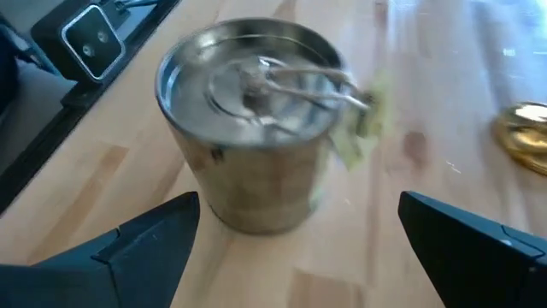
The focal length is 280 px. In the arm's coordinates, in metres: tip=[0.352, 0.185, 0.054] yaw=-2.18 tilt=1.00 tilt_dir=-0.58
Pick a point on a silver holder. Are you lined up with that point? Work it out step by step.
Silver holder: at (256, 128)
Spot straight below the gripper: (302, 250)
Error right in the picture ≈ -0.018 m
Error up in the picture ≈ 0.017 m
Picture right, in the arm's axes = (cos(yaw), sin(yaw)) = (cos(-2.18), sin(-2.18)) = (-0.572, -0.820)
Picture up, in the arm's axes = (-sin(yaw), cos(yaw)) = (0.820, -0.572)
Move = error right × picture right + error up × picture up = -0.018 × (-0.572, -0.820) + 0.017 × (0.820, -0.572) = (0.024, 0.005) m
Target = tip + move = (0.352, 0.185) + (0.024, 0.005) = (0.376, 0.190) m
Distance to move = √(0.024² + 0.005²) = 0.025 m
Lined up (within 0.02 m)? 0.025 ≥ 0.02, so no
